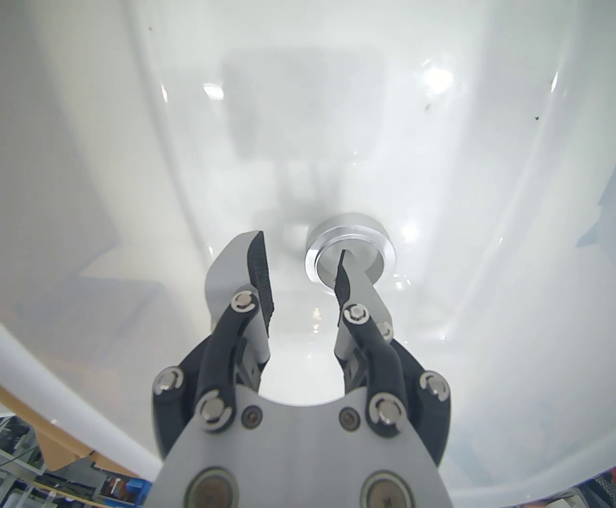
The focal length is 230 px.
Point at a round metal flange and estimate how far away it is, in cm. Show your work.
Location: (358, 233)
Edge pixels: (304, 262), (390, 241)
Size in the image = sqrt((390 - 304)^2 + (262 - 241)^2) = 89 px
Actual size: about 4.8 cm
Distance = focal length * actual size / size in the image = 230 * 4.8 / 89 = 12.4 cm
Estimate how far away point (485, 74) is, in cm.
8.5
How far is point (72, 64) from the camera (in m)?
0.092
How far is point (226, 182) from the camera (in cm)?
11.9
